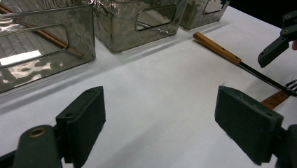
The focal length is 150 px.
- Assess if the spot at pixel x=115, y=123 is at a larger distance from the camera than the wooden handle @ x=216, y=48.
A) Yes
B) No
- B
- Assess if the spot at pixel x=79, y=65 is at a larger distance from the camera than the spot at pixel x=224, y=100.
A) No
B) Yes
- B
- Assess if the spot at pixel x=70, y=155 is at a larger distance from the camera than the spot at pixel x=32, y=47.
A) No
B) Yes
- A
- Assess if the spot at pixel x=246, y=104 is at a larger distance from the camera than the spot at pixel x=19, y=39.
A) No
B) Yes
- A
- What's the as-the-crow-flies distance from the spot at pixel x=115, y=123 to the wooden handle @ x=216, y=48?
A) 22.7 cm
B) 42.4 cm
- A
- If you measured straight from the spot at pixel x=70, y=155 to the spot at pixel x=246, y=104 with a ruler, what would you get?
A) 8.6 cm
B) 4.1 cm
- A
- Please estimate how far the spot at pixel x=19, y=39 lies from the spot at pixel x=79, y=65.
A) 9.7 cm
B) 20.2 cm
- A
